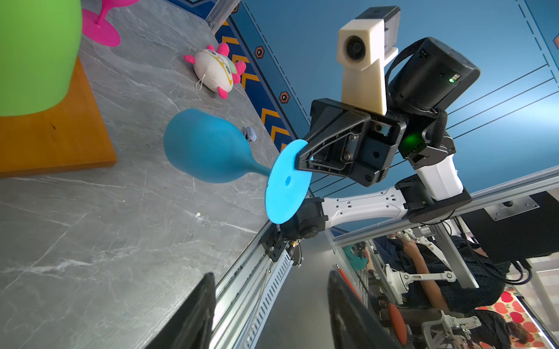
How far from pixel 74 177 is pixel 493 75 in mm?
962

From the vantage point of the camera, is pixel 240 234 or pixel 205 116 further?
pixel 240 234

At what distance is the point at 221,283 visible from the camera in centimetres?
38.0

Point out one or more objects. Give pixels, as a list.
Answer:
- blue wine glass (205, 148)

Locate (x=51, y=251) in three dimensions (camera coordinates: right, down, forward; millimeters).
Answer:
(-258, 88, 229)

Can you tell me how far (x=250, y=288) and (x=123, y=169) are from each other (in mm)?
329

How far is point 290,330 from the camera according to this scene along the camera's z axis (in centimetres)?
46.3

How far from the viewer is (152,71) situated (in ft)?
1.500

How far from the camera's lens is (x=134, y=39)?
1.485 ft

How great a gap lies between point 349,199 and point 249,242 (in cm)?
27.4

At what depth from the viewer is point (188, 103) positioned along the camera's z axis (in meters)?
0.505

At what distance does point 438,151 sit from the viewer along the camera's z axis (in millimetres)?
267

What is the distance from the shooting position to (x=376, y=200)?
1.595 ft

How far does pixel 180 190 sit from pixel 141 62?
0.961 feet

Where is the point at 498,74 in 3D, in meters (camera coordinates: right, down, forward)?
(0.619, -0.249, 0.538)

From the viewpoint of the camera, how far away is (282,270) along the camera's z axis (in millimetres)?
525

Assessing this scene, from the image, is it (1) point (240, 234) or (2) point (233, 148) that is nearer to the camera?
(2) point (233, 148)
